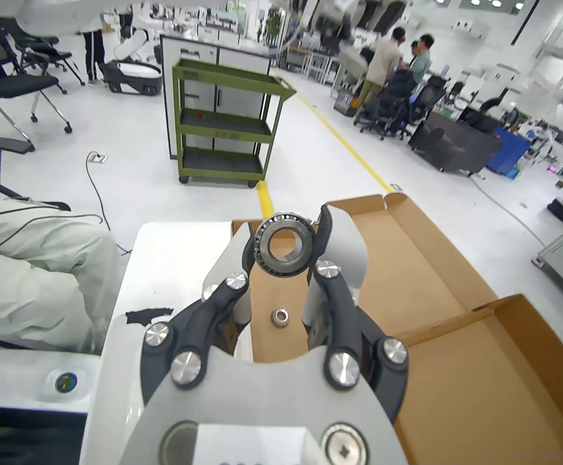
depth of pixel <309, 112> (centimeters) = 338
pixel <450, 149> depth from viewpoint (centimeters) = 249
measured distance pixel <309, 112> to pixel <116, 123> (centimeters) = 266
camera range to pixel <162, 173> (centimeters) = 163
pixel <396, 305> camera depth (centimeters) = 39
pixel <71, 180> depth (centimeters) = 139
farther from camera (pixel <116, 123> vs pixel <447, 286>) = pixel <116, 123>
